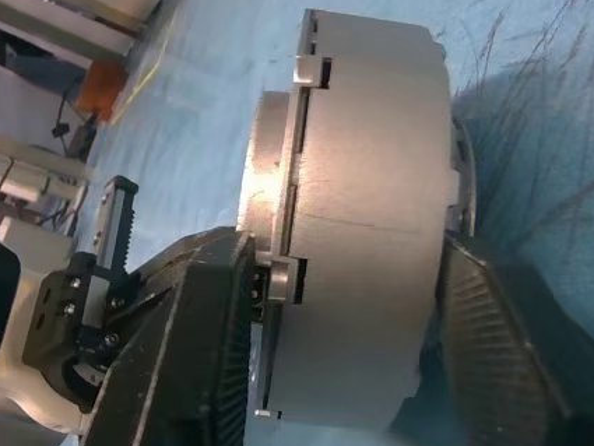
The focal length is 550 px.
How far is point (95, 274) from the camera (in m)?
0.200
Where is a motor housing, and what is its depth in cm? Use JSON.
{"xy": [376, 271], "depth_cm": 9.2}
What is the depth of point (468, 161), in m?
0.121
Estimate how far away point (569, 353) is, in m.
0.065
